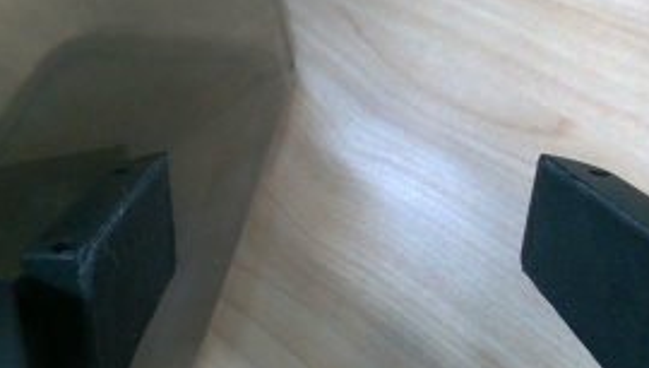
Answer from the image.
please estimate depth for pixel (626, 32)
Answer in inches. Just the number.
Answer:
7.1
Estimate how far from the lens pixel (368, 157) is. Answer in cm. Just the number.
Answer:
17.2
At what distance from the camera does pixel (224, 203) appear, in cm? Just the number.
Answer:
17.2
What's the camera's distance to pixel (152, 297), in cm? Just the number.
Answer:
9.0
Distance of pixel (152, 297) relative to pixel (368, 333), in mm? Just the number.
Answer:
73
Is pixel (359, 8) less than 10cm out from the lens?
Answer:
nope
